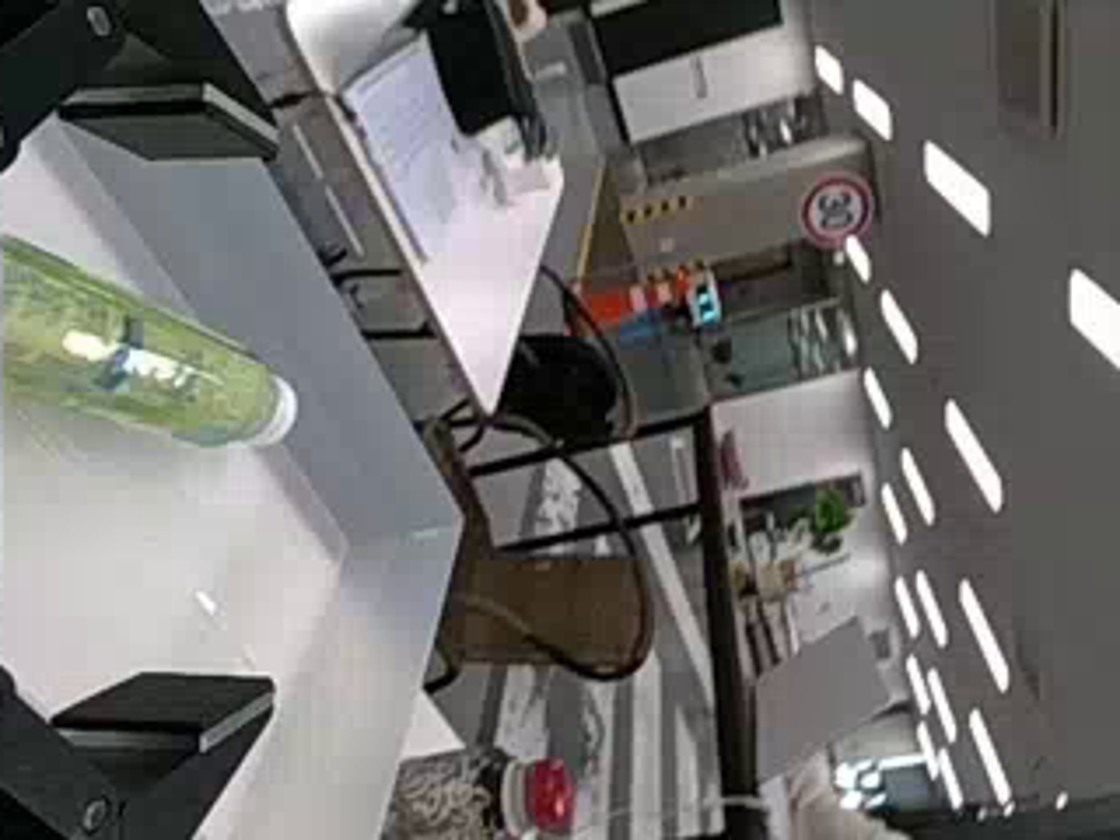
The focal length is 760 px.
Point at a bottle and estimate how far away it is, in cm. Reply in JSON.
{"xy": [106, 358], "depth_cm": 30.0}
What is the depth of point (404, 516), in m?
0.51
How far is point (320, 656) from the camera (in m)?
0.45
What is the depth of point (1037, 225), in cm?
391.5
